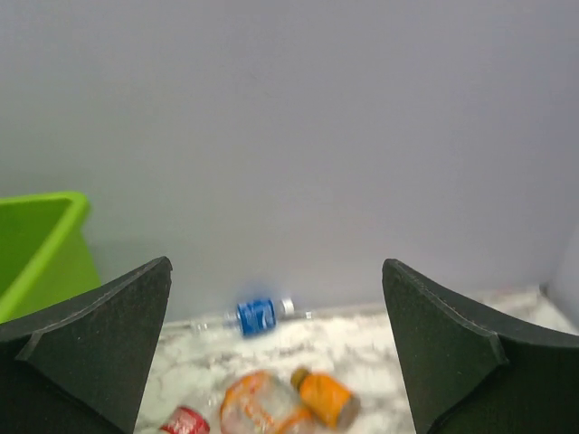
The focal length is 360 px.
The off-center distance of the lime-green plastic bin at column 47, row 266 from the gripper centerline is 24.1 centimetres to the left.
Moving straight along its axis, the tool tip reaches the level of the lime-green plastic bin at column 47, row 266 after 11.2 centimetres.
